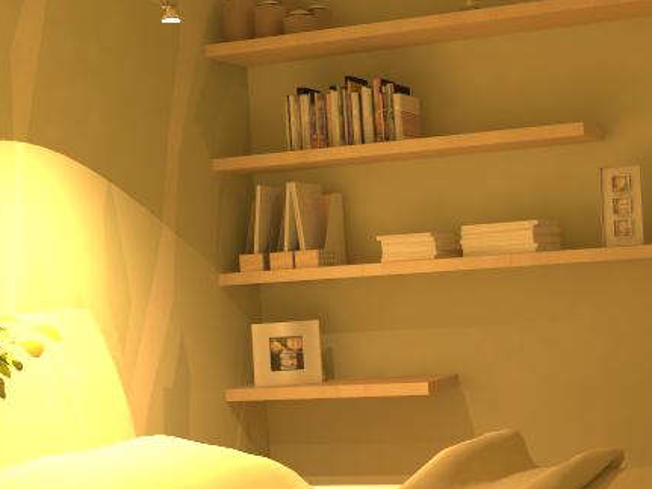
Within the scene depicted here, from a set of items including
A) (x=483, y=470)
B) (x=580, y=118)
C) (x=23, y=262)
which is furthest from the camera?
(x=580, y=118)

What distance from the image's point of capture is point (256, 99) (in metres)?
4.99

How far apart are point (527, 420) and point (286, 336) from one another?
88 centimetres

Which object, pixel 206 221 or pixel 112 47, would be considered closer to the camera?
pixel 112 47

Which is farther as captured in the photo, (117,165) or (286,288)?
(286,288)

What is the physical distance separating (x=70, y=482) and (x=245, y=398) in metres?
1.69

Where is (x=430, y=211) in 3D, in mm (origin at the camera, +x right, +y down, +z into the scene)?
(368, -117, 4707)

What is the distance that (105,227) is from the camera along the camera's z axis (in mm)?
4115

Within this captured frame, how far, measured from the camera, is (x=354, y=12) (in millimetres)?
4825

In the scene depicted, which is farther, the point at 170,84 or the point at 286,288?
the point at 286,288

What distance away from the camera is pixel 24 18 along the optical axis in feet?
12.6

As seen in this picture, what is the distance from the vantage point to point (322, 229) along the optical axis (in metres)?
4.78

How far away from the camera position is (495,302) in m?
4.61

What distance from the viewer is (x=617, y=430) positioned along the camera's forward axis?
14.5 ft

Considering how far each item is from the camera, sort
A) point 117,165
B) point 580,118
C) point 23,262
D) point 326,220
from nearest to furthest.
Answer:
point 23,262
point 117,165
point 580,118
point 326,220

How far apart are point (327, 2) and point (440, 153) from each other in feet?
2.48

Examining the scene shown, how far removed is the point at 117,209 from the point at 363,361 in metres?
1.13

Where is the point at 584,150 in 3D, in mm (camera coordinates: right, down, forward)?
(873, -317, 4471)

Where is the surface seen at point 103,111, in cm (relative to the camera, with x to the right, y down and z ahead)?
(-67, -40, 415)

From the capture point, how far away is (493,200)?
4.61 m

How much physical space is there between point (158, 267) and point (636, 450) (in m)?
1.68

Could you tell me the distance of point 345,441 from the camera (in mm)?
4846

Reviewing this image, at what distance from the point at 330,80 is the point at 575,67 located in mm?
911
